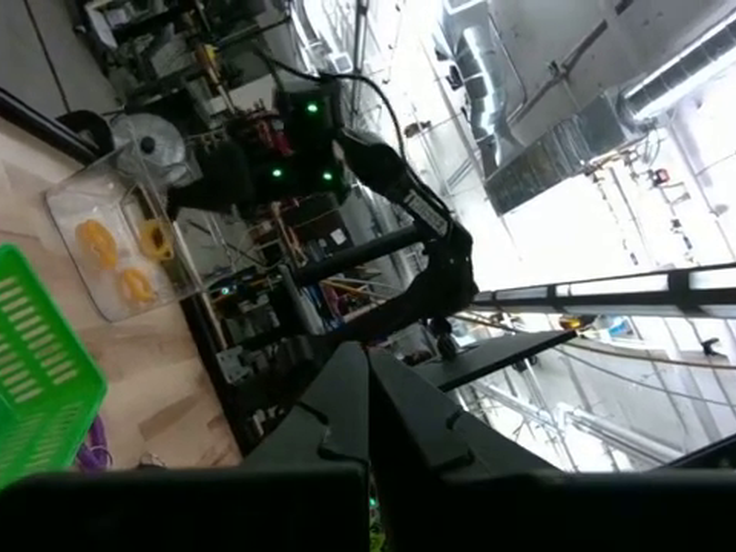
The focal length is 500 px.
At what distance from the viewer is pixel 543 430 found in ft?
13.472

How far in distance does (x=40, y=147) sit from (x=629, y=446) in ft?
13.041

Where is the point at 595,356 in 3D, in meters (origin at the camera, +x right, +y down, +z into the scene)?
(1.682, 0.602, 3.840)

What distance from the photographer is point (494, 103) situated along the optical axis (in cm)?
369.7

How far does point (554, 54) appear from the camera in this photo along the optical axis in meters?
3.116

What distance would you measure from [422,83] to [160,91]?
2.124 meters

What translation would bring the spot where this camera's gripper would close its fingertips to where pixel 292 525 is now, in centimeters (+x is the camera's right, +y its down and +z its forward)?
(-0.6, -0.2, -7.4)

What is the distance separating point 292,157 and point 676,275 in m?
2.721

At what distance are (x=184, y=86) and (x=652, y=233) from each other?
315.4 centimetres

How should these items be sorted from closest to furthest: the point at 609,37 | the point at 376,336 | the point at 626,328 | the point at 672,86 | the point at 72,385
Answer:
the point at 72,385 < the point at 376,336 < the point at 672,86 < the point at 609,37 < the point at 626,328

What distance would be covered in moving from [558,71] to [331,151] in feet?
9.795

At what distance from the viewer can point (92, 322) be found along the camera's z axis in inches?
19.74

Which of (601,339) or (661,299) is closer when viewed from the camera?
(661,299)

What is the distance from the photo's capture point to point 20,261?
0.985 feet

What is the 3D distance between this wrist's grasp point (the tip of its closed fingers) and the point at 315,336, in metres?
0.694

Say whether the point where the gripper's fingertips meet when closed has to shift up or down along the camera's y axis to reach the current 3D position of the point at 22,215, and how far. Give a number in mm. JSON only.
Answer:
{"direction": "up", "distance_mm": 80}

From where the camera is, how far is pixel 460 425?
7.0 cm

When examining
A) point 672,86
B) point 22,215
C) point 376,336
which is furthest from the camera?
point 672,86

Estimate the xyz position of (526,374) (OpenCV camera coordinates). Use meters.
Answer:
(1.327, 0.839, 4.319)

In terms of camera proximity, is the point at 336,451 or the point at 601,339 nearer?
the point at 336,451

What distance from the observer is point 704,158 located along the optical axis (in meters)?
2.591

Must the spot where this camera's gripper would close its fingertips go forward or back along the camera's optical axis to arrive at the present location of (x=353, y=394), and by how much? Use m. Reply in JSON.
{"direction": "back", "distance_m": 0.031}

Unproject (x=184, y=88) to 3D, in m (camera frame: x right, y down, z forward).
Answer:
(-1.304, -1.332, 3.420)

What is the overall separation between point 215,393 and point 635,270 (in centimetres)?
296.0

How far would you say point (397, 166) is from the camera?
0.602 meters

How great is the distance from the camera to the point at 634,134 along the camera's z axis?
2508 mm

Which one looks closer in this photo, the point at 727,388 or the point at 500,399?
the point at 727,388
